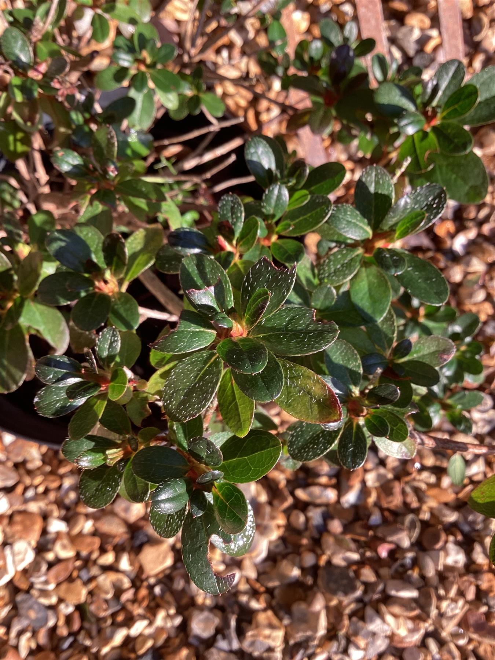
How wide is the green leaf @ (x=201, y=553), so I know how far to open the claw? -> 0.01m
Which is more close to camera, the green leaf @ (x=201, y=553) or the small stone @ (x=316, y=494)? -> the green leaf
